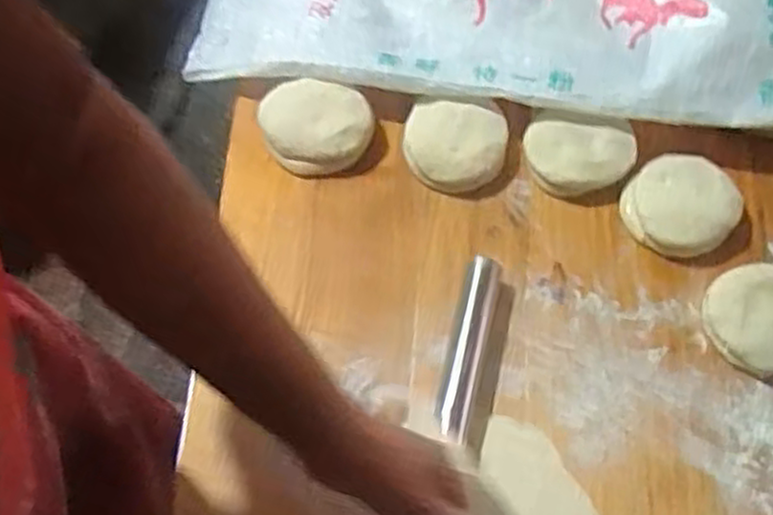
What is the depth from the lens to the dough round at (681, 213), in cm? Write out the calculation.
Opposite edges: (618, 206), (744, 207)
True size parallel to the image plane ~ 11.4 cm
Size in pixels = sqrt((744 - 618)**2 + (207 - 206)**2) = 126 px
Focal length ~ 770 px
Distance from the camera = focal length * true size / size in pixels = 770 * 11.4 / 126 = 69.7 cm
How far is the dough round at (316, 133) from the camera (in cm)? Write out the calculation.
Opposite edges: (257, 125), (376, 125)
True size parallel to the image plane ~ 10.8 cm
Size in pixels = 376 - 257 = 119 px
Distance from the camera = focal length * true size / size in pixels = 770 * 10.8 / 119 = 69.9 cm
